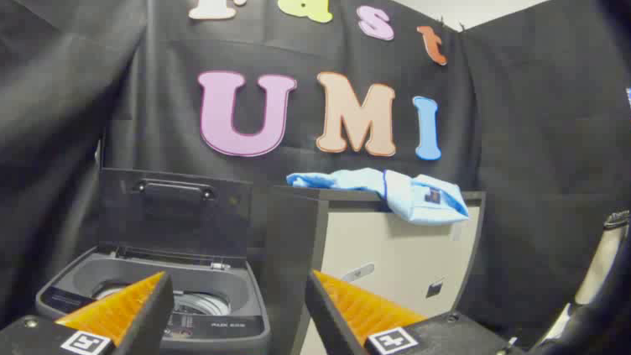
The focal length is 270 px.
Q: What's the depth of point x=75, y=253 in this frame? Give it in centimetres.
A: 46 centimetres
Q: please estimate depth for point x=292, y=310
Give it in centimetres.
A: 40 centimetres
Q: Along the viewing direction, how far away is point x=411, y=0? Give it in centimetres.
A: 155 centimetres
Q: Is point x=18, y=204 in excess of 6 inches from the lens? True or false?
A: True
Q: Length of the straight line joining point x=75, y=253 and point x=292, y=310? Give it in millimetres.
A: 545 millimetres
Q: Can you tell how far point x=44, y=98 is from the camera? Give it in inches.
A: 13 inches
